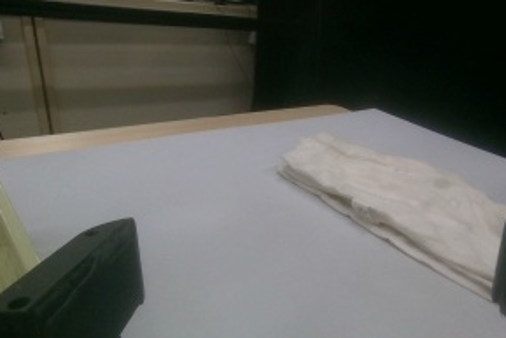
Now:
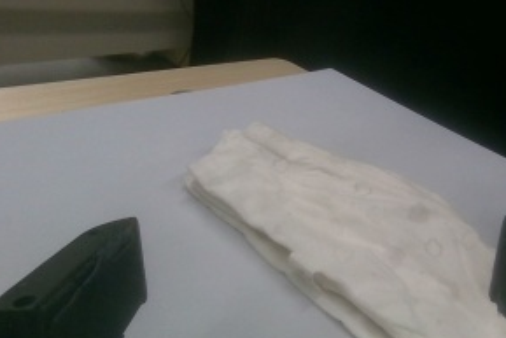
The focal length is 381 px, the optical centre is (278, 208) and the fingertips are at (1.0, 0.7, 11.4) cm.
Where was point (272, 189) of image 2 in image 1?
[336, 171]
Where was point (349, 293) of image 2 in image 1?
[392, 221]
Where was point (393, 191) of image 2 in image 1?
[422, 171]
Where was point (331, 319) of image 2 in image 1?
[381, 239]
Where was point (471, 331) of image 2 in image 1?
[480, 248]
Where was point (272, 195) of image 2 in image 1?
[337, 174]
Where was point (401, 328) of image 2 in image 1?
[429, 239]
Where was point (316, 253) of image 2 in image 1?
[369, 199]
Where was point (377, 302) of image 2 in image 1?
[412, 224]
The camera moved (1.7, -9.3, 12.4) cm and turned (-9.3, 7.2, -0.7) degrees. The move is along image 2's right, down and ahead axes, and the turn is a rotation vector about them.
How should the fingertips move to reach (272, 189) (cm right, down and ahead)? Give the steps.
In image 1: (336, 171)
Lens distortion: small
Without the rotation = (336, 171) rotated by (9.3, -7.2, 0.7) degrees = (289, 108)
Shift in y = 108 - 189 = -81 px
Pixels from centre = 108 - 208 = -100 px
Depth = (focal length · move down - pixels from centre · move ahead) / shift = (381 · (-9.3) - (-100) · 12.4) / (-81) = (-3543.3 - (-1240)) / (-81) = -2303.3 / (-81) = 28.4 cm
Right of the camera = (x - centre x) · depth / focal length = (272 - 278) · 28.4 / 381 = -0.4 cm
Down from the camera = (y - centre y) · depth / focal length = (189 - 208) · 28.4 / 381 = -1.4 cm
Offset = (right, down, depth) - fingertips = (-0.4, -1.4, 28.4) - (1.0, 0.7, 11.4) = (-1.4, -2.1, 17.0) cm
Is that point where the fingertips would close? no
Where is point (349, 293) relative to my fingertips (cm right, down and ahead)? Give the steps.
In image 1: (392, 221)
Lens distortion: small
Without the rotation = (392, 221) rotated by (9.3, -7.2, 0.7) degrees = (342, 160)
Shift in y = 160 - 293 = -133 px
Pixels from centre = 160 - 208 = -48 px
Depth = (focal length · move down - pixels from centre · move ahead) / shift = (381 · (-9.3) - (-48) · 12.4) / (-133) = (-3543.3 - (-595.2)) / (-133) = -2948.1 / (-133) = 22.2 cm
Right of the camera = (x - centre x) · depth / focal length = (349 - 278) · 22.2 / 381 = 4.1 cm
Down from the camera = (y - centre y) · depth / focal length = (293 - 208) · 22.2 / 381 = 5.0 cm
Offset = (right, down, depth) - fingertips = (4.1, 5.0, 22.2) - (1.0, 0.7, 11.4) = (3.1, 4.3, 10.8) cm
Is that point where the fingertips would close? no
